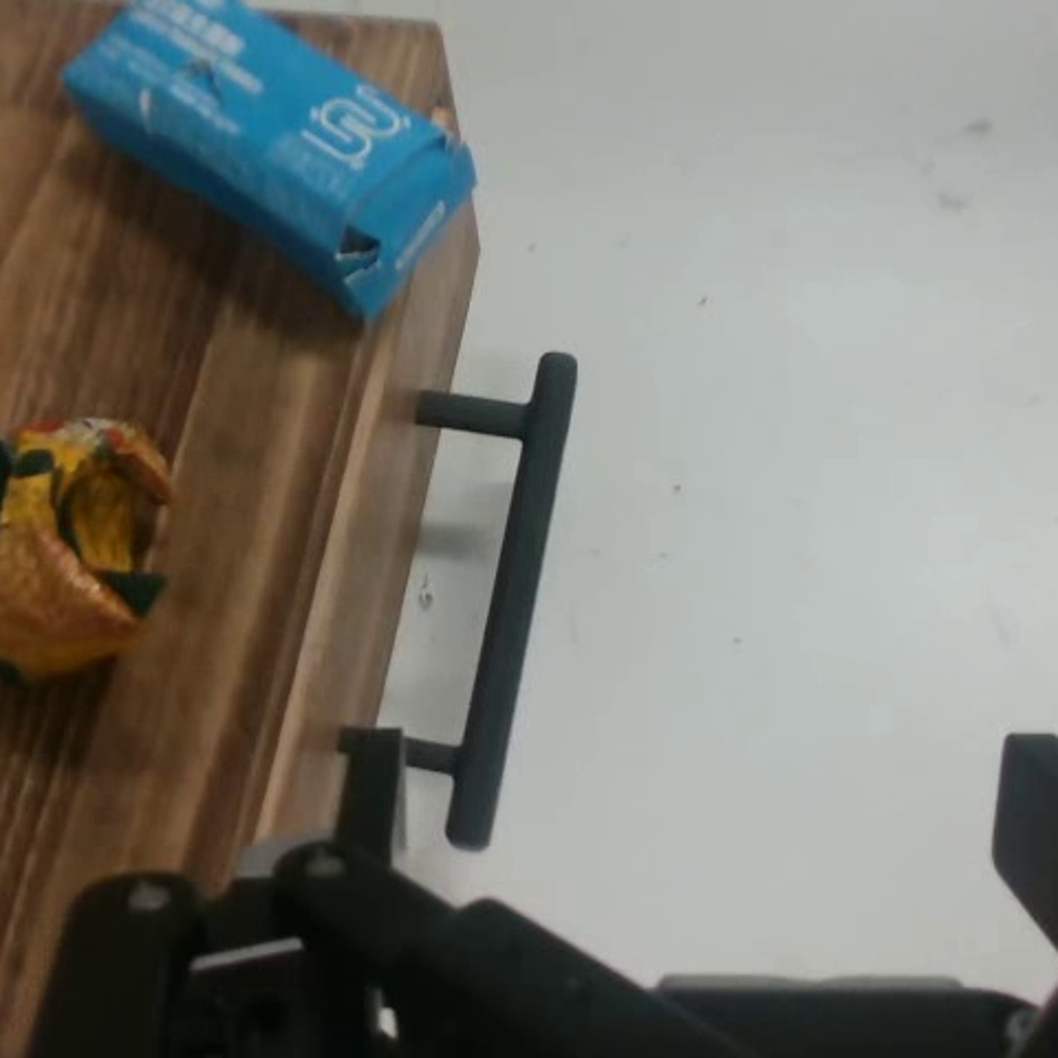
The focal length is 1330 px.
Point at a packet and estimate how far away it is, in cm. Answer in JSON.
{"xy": [276, 137], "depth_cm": 39.0}
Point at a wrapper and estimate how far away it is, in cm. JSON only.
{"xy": [40, 552], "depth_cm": 32.6}
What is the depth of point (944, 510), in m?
0.519
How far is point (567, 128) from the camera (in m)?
0.605
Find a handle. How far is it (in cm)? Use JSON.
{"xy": [508, 598], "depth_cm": 45.2}
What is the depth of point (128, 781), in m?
0.372
